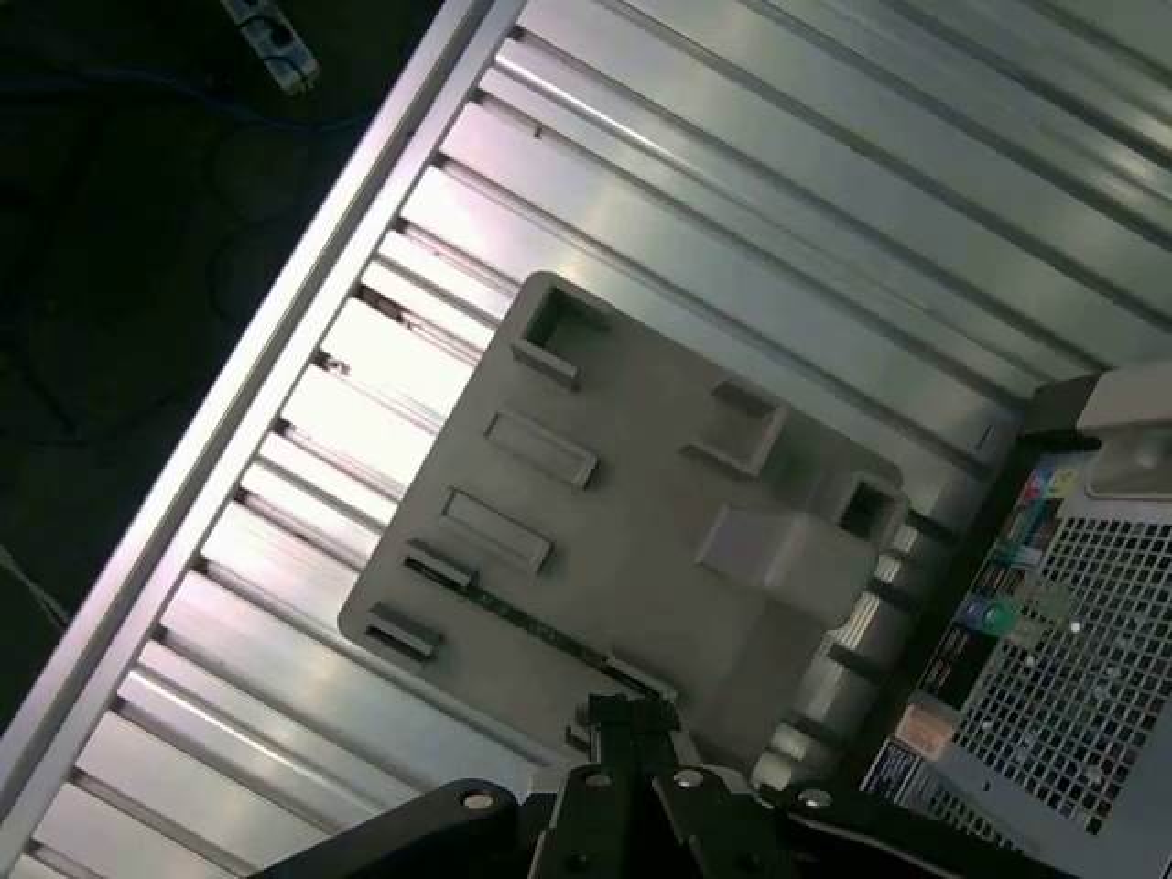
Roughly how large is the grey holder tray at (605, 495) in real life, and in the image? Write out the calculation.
Physical size ≈ 21.5 cm
Edge pixels: (433, 446), (811, 658)
Size in pixels = √((811 - 433)² + (658 - 446)²) = 433 px
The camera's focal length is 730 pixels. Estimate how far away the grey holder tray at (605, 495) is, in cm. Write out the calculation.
Distance = focal length × physical size / size in pixels = 730 × 21.5 / 433 = 36.2 cm
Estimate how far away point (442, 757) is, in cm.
36.0
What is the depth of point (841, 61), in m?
0.378
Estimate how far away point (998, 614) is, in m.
0.324
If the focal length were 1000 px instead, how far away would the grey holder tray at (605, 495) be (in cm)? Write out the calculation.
Distance = focal length × physical size / size in pixels = 1000 × 21.5 / 433 = 49.7 cm
